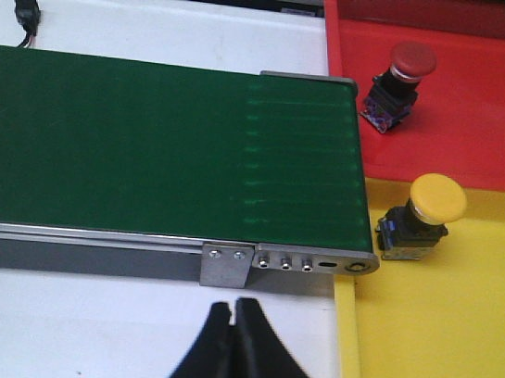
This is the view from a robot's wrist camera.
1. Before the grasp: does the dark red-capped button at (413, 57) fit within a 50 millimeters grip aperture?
Yes
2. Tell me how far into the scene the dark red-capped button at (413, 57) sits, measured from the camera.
Roughly 373 millimeters
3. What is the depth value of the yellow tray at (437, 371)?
Roughly 322 millimeters
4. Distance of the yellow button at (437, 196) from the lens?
Roughly 306 millimeters
